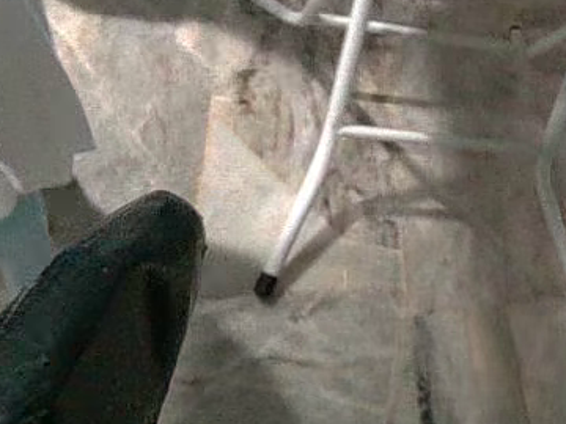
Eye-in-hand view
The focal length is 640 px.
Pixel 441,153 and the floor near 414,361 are 0.37m apart.
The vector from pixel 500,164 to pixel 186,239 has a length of 1.05m.
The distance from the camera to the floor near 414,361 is 0.88m.
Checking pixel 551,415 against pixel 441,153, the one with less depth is pixel 551,415.
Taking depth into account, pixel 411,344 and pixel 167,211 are 0.84m apart.
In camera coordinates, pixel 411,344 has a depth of 0.89m.
